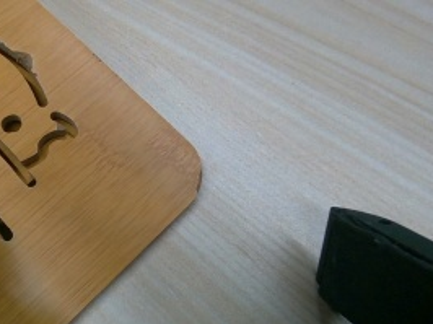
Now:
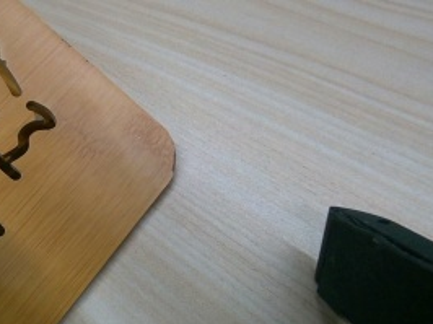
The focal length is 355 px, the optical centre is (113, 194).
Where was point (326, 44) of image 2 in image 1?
[405, 56]
